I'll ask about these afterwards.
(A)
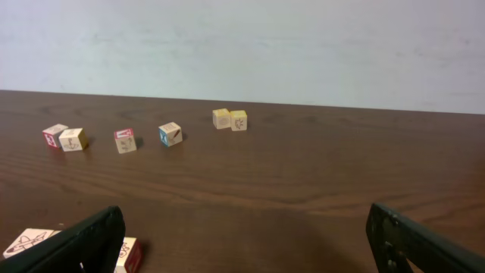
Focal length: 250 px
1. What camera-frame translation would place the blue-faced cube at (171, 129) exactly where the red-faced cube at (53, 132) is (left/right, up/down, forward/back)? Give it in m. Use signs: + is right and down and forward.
[-0.202, 0.004, -0.005]
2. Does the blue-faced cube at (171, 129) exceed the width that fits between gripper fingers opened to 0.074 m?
Nope.
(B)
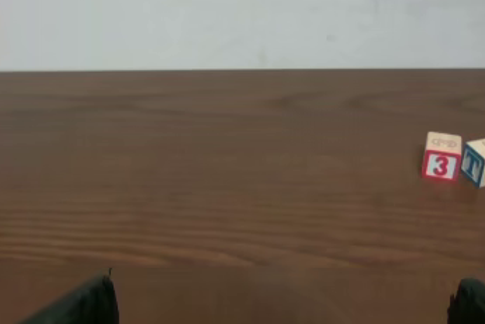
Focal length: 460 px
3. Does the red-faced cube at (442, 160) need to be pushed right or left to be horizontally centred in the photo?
left
